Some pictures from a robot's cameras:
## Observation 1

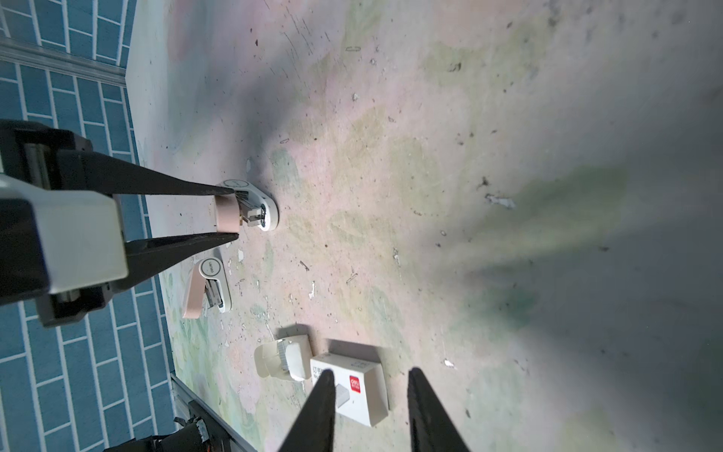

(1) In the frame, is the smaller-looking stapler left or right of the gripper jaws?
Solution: left
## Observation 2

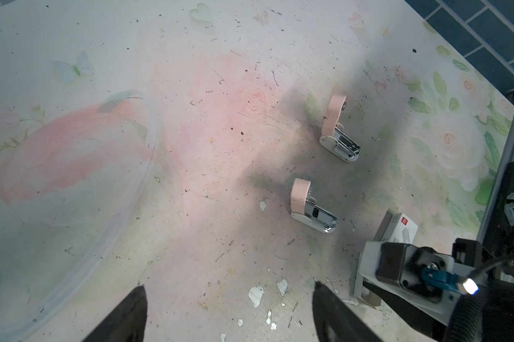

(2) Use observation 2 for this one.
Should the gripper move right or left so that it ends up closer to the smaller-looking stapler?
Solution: right
